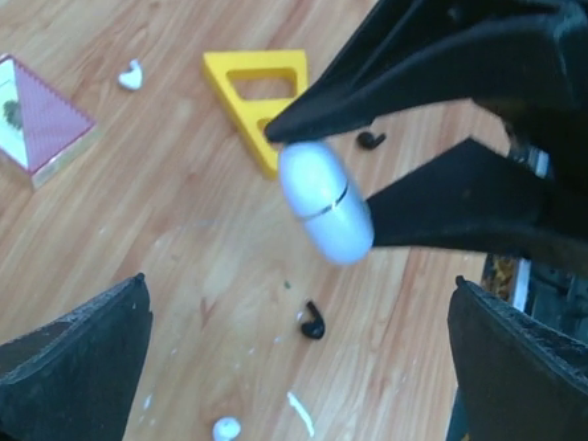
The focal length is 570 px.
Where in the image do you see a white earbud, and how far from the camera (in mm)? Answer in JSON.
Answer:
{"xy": [229, 437], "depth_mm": 378}

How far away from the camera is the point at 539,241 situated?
0.186m

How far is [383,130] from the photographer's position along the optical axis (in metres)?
0.540

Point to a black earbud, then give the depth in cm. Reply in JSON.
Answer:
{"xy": [315, 322], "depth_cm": 42.7}

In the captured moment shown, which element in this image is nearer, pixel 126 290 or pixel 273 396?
pixel 126 290

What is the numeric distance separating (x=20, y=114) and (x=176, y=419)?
248mm

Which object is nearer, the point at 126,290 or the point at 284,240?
the point at 126,290

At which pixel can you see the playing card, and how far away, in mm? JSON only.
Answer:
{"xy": [17, 118], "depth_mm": 423}

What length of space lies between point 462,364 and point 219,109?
15.88 inches

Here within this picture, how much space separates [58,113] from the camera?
0.434 meters

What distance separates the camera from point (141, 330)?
139 mm

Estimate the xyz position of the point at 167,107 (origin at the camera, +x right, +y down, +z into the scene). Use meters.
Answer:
(-0.107, -0.095, 0.487)

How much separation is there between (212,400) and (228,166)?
189 millimetres

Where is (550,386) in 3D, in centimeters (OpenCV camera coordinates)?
(4.0, 2.6, 8.8)

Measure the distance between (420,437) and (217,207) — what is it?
0.234 metres

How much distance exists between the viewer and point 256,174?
0.482m

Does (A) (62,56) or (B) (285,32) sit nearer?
(A) (62,56)

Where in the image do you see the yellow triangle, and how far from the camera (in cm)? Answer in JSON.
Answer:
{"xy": [256, 98], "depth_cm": 51.4}

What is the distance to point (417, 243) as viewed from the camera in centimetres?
21.7

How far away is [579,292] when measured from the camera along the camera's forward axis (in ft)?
1.659

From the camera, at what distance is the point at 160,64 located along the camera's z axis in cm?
50.4
